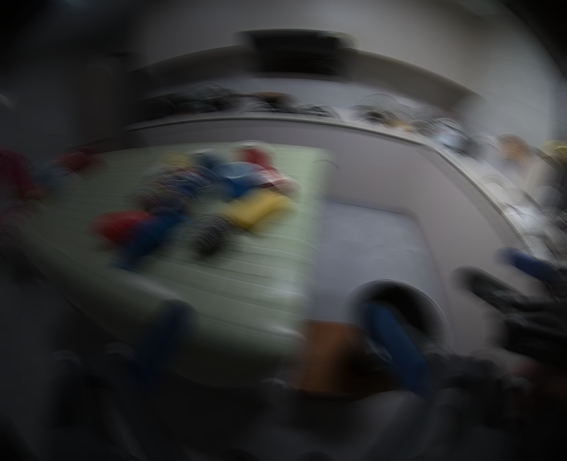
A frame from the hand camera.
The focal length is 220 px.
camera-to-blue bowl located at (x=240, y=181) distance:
395 mm
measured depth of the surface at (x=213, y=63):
1677 mm
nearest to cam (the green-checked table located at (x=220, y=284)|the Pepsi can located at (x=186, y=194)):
The green-checked table
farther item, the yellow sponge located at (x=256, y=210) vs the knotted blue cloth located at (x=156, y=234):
The yellow sponge
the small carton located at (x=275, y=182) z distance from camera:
415 mm
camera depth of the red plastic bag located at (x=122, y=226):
302 mm
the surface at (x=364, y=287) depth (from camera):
1297 mm
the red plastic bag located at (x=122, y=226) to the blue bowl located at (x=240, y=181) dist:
232 mm
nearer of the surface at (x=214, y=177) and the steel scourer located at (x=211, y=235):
The steel scourer located at (x=211, y=235)
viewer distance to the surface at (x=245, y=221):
338 mm
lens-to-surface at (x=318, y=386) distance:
520 mm
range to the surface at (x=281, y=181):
420 mm
